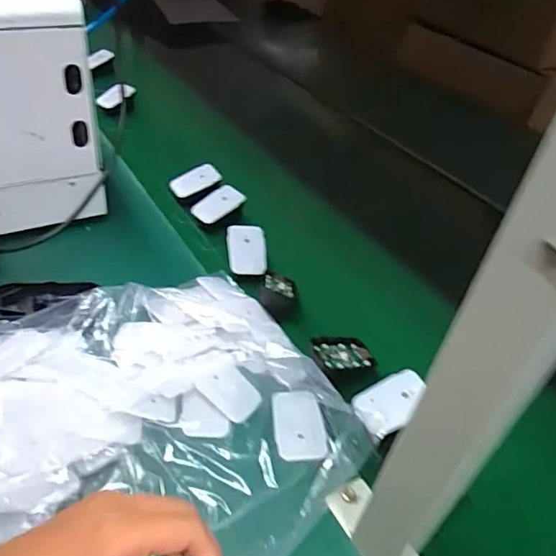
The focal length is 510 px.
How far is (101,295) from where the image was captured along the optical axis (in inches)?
20.41

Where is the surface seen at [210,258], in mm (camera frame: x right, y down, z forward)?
(-97, -28, 719)

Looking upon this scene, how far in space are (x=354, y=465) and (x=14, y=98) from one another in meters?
0.49

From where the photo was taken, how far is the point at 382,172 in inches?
67.56

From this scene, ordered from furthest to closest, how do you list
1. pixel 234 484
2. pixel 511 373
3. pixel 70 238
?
pixel 70 238 → pixel 234 484 → pixel 511 373

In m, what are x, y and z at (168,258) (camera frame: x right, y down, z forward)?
(-0.147, -0.027, 0.674)

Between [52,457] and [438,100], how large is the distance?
144.9cm

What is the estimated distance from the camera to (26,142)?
55.0 cm

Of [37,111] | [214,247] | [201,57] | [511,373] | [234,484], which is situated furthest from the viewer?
[201,57]

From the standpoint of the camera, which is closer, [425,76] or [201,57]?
[425,76]

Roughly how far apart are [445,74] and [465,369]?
1.44 metres

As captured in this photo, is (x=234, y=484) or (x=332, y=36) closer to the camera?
(x=234, y=484)

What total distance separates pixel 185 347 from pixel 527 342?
33.0cm

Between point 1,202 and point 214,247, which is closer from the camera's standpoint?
point 1,202

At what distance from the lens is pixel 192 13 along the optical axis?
146.2 cm

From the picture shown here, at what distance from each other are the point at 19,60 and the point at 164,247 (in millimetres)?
282

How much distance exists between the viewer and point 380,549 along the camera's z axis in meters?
0.38

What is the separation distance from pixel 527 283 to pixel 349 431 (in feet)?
0.92

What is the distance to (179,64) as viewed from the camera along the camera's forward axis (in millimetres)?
1829

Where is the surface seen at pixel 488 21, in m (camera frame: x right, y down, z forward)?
(0.572, -0.702, 1.396)

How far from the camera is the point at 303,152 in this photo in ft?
5.80

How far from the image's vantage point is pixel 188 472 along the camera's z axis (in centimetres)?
43.1

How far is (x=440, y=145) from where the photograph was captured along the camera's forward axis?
1.52m
